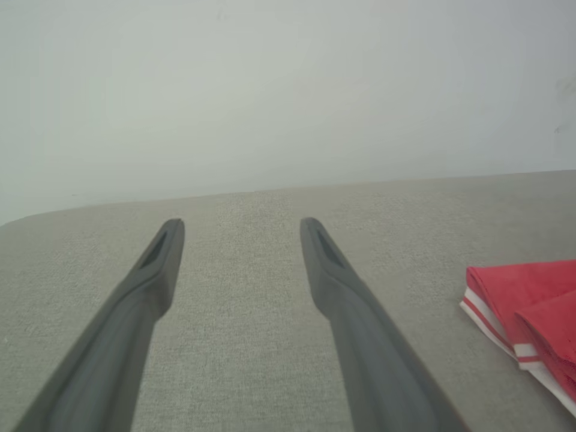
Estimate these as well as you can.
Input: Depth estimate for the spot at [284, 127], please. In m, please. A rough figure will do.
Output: Estimated at 0.62 metres.
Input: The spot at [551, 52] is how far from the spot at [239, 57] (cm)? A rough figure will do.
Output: About 63 centimetres, straight-line.
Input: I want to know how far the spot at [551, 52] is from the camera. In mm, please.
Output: 613 millimetres, roughly.
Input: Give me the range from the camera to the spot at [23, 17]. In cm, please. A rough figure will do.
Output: Its depth is about 44 centimetres.
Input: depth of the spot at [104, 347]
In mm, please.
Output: Close to 59 millimetres.
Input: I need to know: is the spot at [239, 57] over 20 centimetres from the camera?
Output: yes
